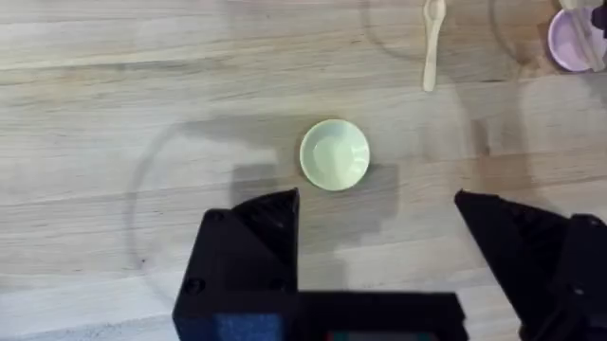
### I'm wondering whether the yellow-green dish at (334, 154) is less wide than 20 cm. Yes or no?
Yes.

